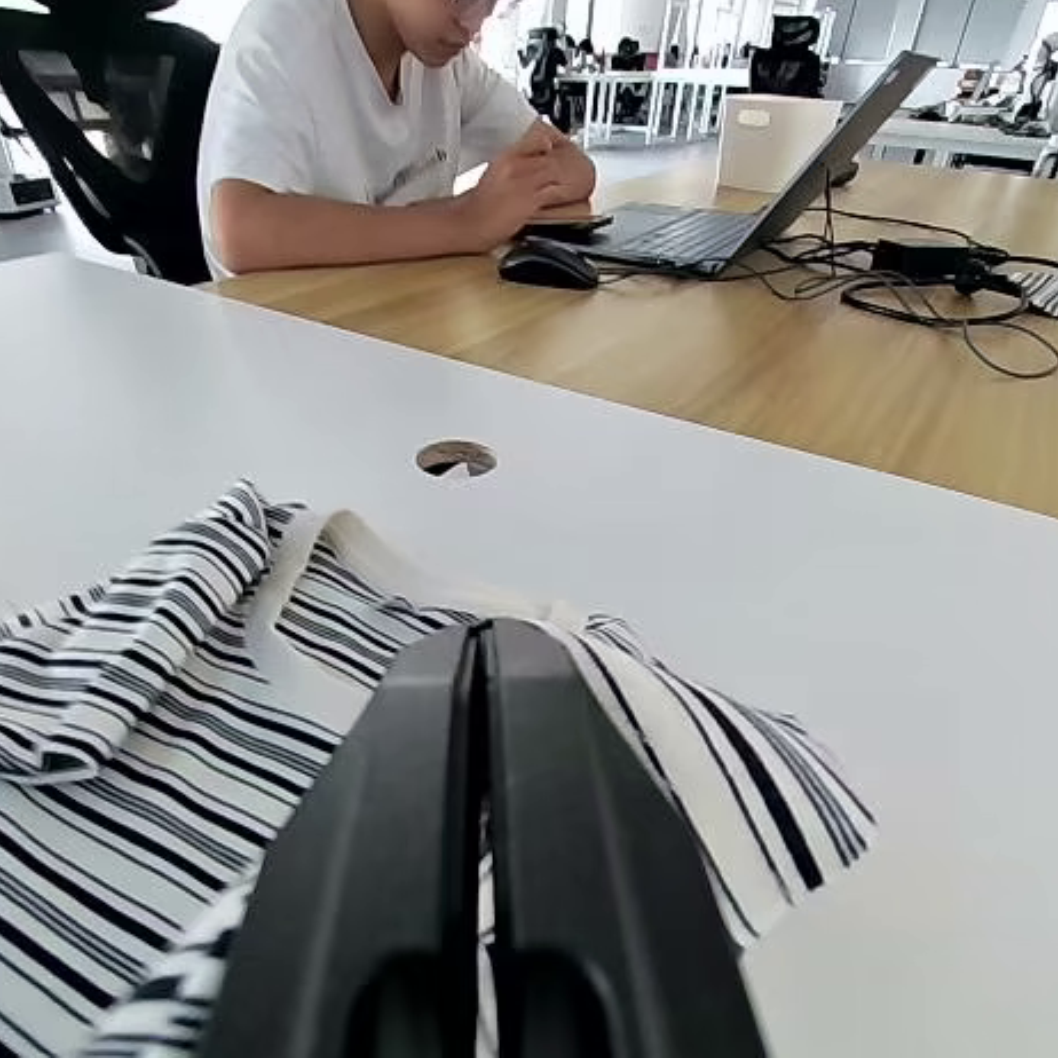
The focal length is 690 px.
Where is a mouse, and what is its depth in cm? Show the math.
Location: (539, 262)
Edges: (502, 259), (594, 269)
Size in pixels = sqrt((594 - 502)^2 + (269 - 259)^2) = 93 px
Physical size: about 9.0 cm
Distance from the camera = focal length * physical size / size in pixels = 690 * 9.0 / 93 = 66.8 cm
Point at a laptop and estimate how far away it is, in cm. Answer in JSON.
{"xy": [665, 239], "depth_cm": 76.4}
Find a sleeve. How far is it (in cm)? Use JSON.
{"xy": [498, 113], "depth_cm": 86.4}
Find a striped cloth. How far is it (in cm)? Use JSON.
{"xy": [28, 827], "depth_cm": 18.7}
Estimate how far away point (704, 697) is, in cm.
19.3
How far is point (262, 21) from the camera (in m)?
0.707
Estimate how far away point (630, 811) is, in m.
0.065
